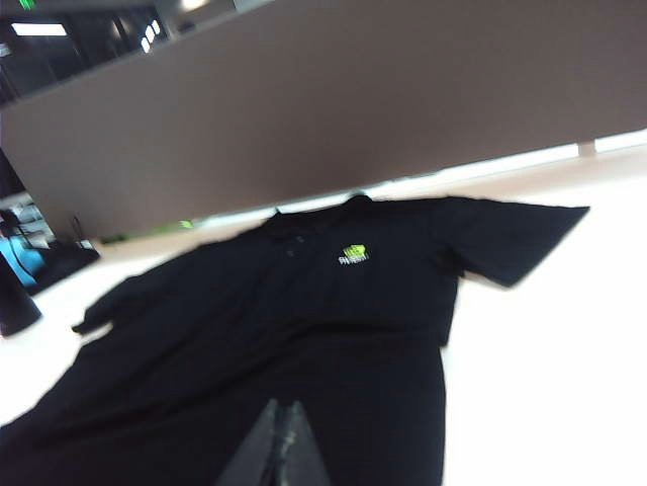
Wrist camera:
Give an estimate of the distance between the spot at pixel <25, 134> and the spot at pixel <67, 396>. I need it in mm. Format: JSON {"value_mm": 671}
Give an estimate of the distance between the spot at pixel <205, 416> and the spot at pixel <504, 131>. I need it in mm. Format: JSON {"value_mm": 547}
Give an estimate of the distance between the spot at pixel <75, 198> and the spot at pixel <218, 69>. I need it in mm. Format: JSON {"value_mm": 496}
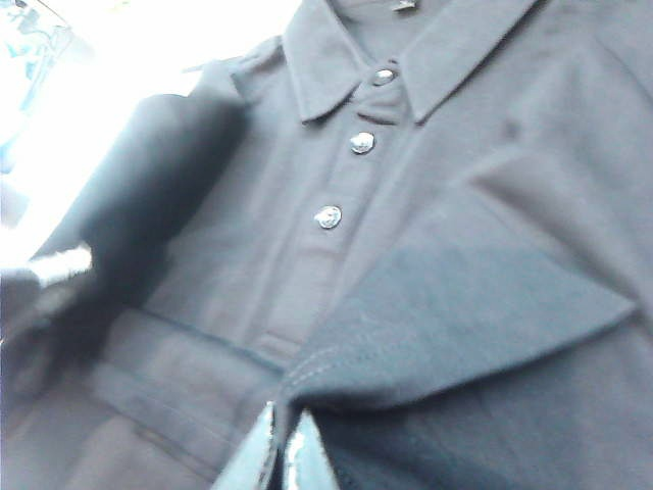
Give an estimate of the distance between the spot at pixel <185, 327> and the spot at pixel <479, 46>. I need it in mm. Format: JSON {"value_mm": 210}
Give an estimate of the distance between the spot at pixel <169, 85> and the spot at pixel <53, 136>. I need it in mm. Format: JSON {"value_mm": 237}
Give an estimate of the distance between the spot at pixel <495, 141> and the spot at pixel <545, 320>. I need it in mm. Format: JSON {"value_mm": 91}
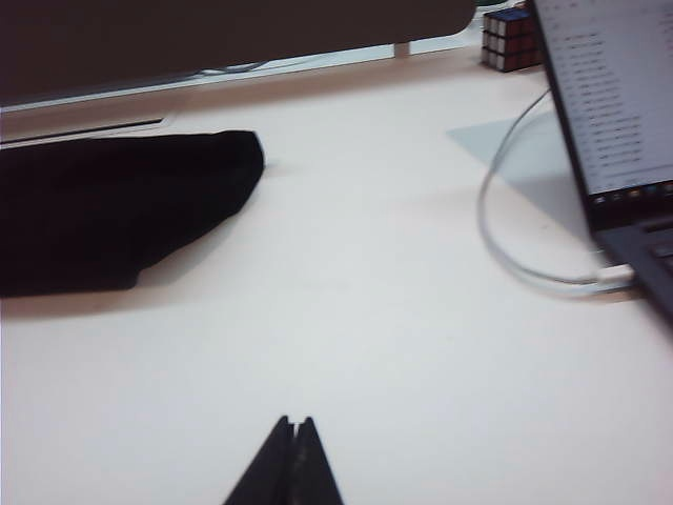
Give an estimate of the distance between the spot at pixel <401, 361> and the spot at pixel <255, 160>. I need it in mm. Format: JSON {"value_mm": 266}
Give an estimate of the distance between the spot at pixel <517, 112> and the spot at pixel <286, 156>. I need it in mm. Format: JSON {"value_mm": 237}
Give an estimate of the distance between the spot at pixel <43, 350> and the spot at pixel <348, 34>. I need it in mm. Format: JSON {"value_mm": 536}
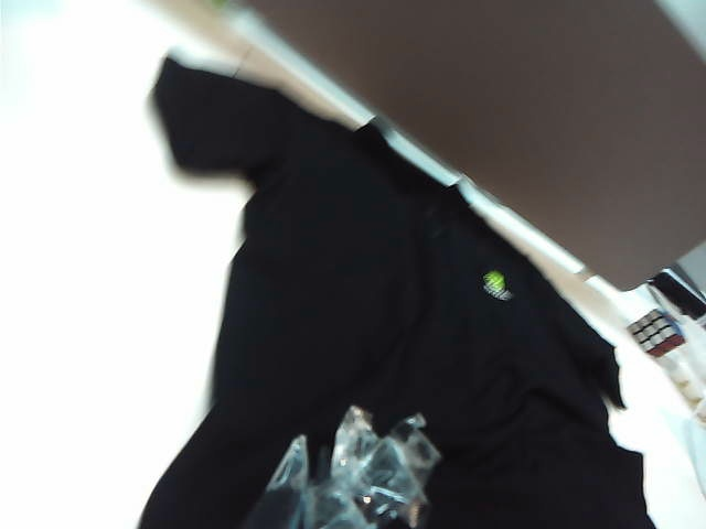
Give an estimate of the distance between the spot at pixel <664, 388> and the spot at pixel <553, 75>. I need it in mm. Format: JSON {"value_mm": 518}
Give an estimate of the distance between the spot at pixel <53, 413> and the spot at pixel <164, 99>. I need it in mm. Format: JSON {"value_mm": 292}
Give an estimate of the distance between the spot at pixel <653, 390> and the spot at pixel <18, 344>. I need it in mm. Format: JSON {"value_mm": 805}
